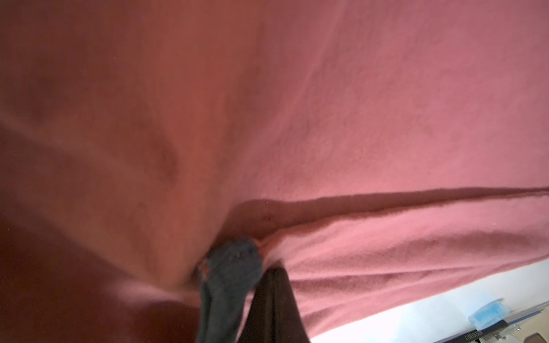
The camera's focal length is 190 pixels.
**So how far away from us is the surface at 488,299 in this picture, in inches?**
The surface at 488,299 appears at a camera distance of 10.2 inches.

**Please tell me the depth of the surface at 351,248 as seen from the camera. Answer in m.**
The surface at 351,248 has a depth from the camera of 0.098 meters.

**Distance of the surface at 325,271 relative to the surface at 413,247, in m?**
Measured point to point, the surface at 413,247 and the surface at 325,271 are 0.055 meters apart.

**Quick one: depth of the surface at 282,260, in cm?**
The estimated depth of the surface at 282,260 from the camera is 8.7 centimeters.

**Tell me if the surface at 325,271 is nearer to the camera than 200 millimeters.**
yes

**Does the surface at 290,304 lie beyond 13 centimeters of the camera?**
no

